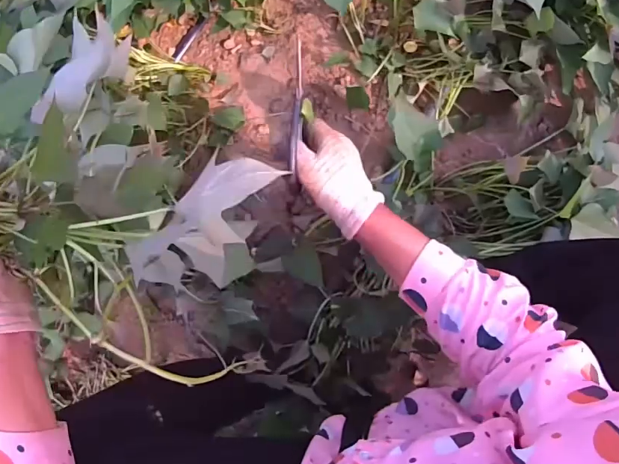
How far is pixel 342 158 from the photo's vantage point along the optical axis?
0.457m

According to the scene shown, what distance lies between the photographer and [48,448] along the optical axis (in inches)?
11.31

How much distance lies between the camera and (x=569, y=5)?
1.932 feet

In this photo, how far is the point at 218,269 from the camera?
36.6 centimetres

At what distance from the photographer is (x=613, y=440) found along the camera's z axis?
190 millimetres

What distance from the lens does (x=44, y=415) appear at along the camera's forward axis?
0.293 metres

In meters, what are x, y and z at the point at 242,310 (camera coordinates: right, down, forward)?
(-0.085, 0.099, 0.577)

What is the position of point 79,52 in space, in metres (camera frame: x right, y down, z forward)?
(-0.232, -0.188, 0.402)

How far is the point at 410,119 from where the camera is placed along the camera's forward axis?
528 millimetres

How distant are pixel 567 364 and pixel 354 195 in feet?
0.818

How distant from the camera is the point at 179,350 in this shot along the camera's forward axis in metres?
0.798

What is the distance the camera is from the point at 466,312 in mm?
403

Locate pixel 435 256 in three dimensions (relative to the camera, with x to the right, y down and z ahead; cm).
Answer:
(11.8, 2.2, 42.3)

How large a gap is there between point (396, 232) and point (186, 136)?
1.539ft
